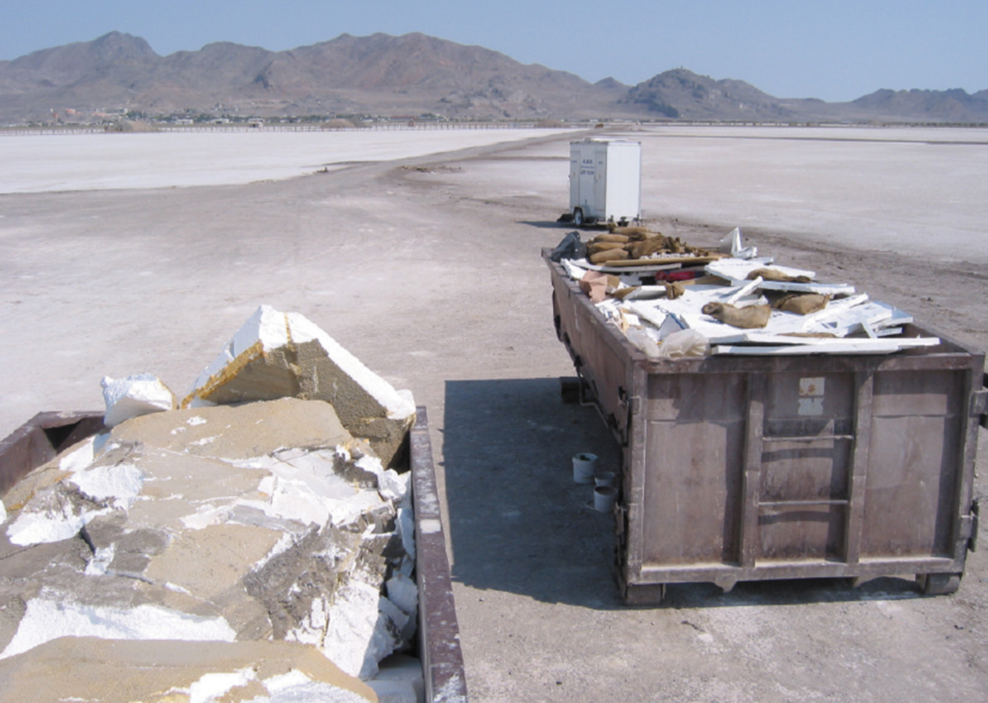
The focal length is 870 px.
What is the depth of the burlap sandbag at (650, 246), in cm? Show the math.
Opposite edges: (629, 252), (666, 240)
Actual span ≈ 32.3 cm
Span in the image = sqrt((666 - 629)^2 + (252 - 240)^2) = 39 px
Depth = focal length * actual span / span in the image = 870 * 32.3 / 39 = 720.5 cm
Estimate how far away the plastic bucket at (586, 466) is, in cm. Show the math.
Opposite edges: (585, 452), (585, 483)
Actual span ≈ 21.6 cm
Span in the image = 483 - 452 = 31 px
Depth = focal length * actual span / span in the image = 870 * 21.6 / 31 = 606.2 cm
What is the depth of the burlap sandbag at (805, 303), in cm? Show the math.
Opposite edges: (774, 303), (826, 303)
Actual span ≈ 30.6 cm
Span in the image = 826 - 774 = 52 px
Depth = focal length * actual span / span in the image = 870 * 30.6 / 52 = 512.0 cm
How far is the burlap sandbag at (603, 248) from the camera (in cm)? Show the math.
Opposite edges: (586, 251), (624, 243)
Actual span ≈ 33.4 cm
Span in the image = sqrt((624 - 586)^2 + (251 - 243)^2) = 39 px
Depth = focal length * actual span / span in the image = 870 * 33.4 / 39 = 745.1 cm
